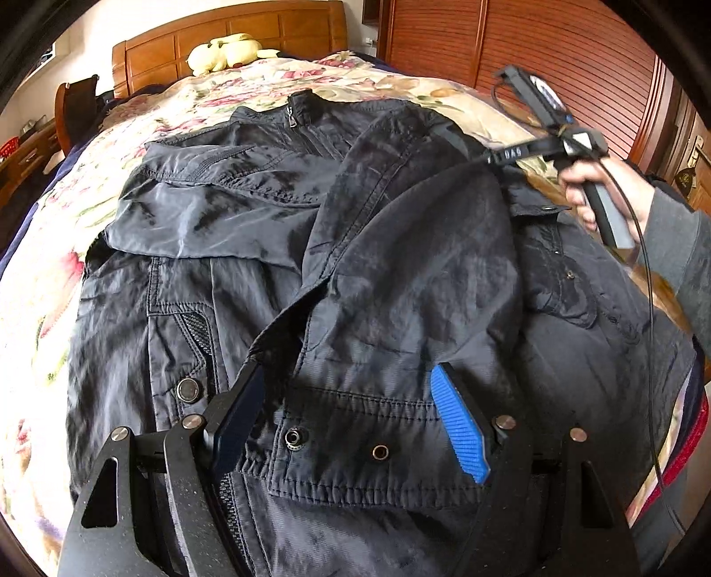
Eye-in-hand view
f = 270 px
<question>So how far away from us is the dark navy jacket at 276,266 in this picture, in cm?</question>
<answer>The dark navy jacket at 276,266 lies at roughly 17.4 centimetres from the camera.</answer>
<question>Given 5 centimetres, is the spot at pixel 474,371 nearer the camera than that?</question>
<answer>No.</answer>
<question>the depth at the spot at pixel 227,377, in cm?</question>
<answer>The camera depth at the spot at pixel 227,377 is 12.9 centimetres.</answer>
